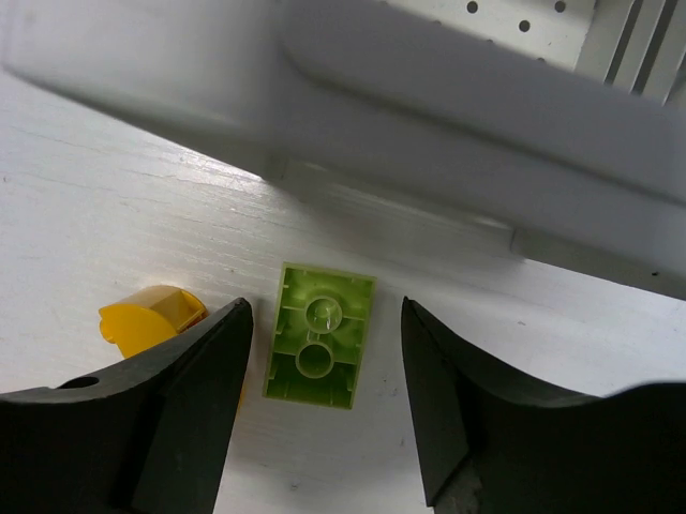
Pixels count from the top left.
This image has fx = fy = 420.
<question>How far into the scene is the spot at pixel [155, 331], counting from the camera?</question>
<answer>approximately 13 cm</answer>
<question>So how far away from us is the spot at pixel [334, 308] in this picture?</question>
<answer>approximately 14 cm</answer>
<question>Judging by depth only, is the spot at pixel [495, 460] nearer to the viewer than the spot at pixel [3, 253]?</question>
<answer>yes</answer>
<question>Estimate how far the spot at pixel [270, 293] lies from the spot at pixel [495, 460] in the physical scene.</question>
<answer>approximately 11 cm</answer>
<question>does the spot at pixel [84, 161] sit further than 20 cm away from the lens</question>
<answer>no</answer>
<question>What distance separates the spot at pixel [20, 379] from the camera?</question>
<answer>approximately 16 cm</answer>
